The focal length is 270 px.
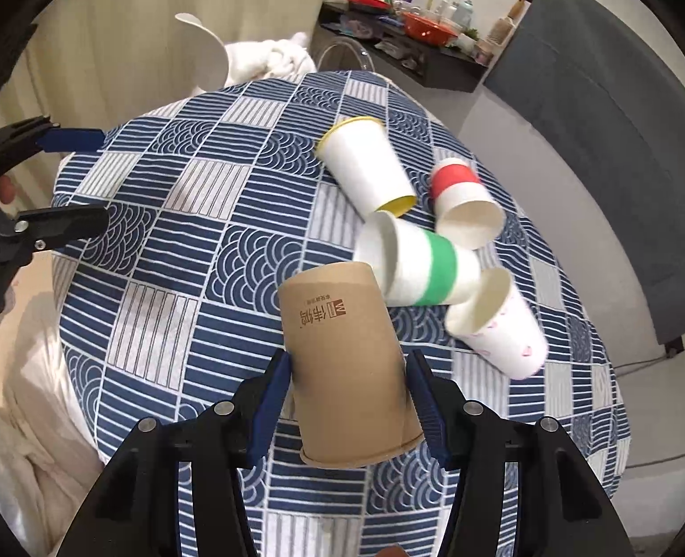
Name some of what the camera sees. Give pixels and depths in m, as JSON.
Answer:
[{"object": "brown paper cup", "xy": [341, 365], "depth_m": 0.110}]

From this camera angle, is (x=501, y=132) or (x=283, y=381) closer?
(x=283, y=381)

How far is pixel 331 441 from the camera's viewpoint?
96 mm

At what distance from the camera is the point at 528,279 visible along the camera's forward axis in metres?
0.296

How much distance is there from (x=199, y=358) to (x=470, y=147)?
1.114m

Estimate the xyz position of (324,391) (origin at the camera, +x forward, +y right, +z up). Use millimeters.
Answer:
(107, -8, -47)

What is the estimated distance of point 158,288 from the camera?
7.27 inches

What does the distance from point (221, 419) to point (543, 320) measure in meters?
0.357

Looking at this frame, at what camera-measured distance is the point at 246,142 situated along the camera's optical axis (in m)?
0.272

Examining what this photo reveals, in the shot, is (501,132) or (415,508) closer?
(415,508)

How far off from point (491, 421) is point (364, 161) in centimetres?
21.5

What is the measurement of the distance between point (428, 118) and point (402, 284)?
0.368 metres

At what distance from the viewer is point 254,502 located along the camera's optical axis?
0.450ft

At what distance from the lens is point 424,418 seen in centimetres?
8.4

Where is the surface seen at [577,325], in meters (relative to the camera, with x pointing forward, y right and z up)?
(0.294, 0.354, -0.067)

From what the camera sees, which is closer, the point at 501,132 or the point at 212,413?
the point at 212,413

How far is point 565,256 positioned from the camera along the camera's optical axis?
740 mm

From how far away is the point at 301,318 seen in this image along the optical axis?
0.124 metres
